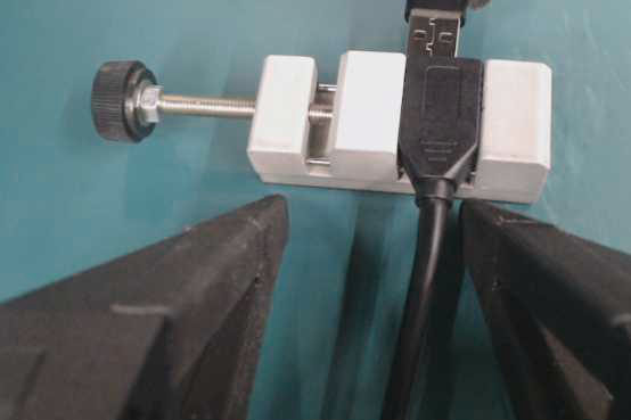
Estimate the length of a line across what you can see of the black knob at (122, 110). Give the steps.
True size ≈ 1.8 cm
Edges: (120, 140), (126, 61)
Apparent size = sqrt((126 - 120)^2 + (140 - 61)^2) = 79 px
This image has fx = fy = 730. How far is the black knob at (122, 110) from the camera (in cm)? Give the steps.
Distance from the camera = focal length * true size / apparent size = 730 * 1.8 / 79 = 16.6 cm
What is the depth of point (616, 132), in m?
0.182
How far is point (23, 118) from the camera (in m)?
0.194
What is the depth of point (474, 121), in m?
0.159
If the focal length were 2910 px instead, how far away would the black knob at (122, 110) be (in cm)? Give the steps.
Distance from the camera = focal length * true size / apparent size = 2910 * 1.8 / 79 = 66.3 cm
